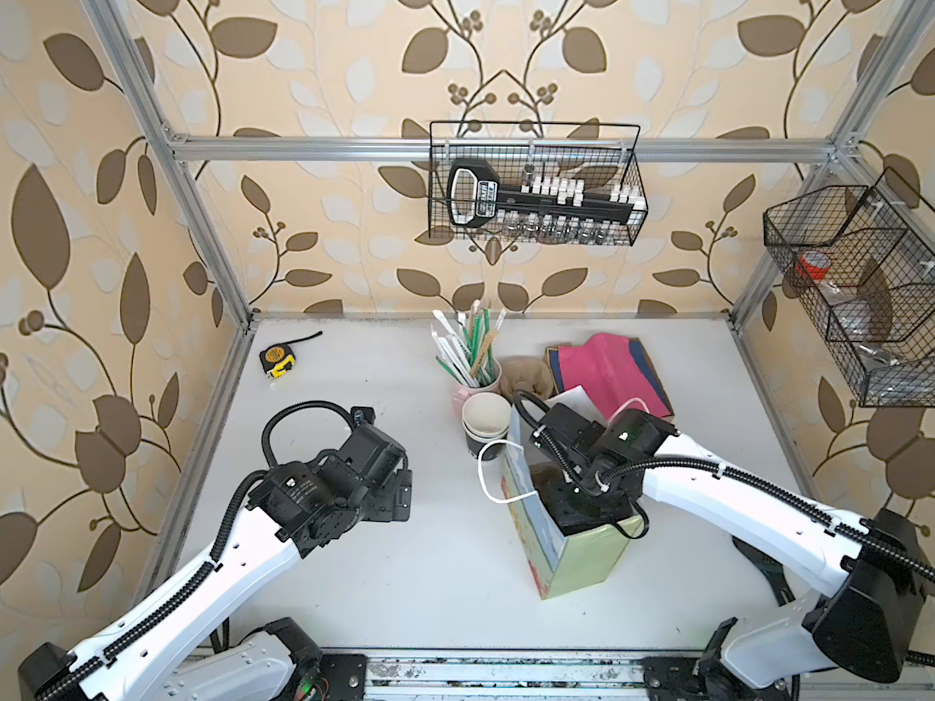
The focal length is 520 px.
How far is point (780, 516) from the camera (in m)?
0.462
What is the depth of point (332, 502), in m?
0.505
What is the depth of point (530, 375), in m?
1.090
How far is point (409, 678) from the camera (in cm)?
76.4
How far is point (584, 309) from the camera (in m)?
1.247
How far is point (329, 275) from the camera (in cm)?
117.7
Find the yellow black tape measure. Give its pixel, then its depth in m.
(278, 360), 1.110 m
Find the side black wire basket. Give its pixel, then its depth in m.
(869, 278), 0.825 m
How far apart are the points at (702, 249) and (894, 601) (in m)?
0.853
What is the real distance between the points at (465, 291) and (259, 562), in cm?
84.8
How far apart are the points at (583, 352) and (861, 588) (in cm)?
72.8
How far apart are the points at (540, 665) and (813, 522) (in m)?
0.491
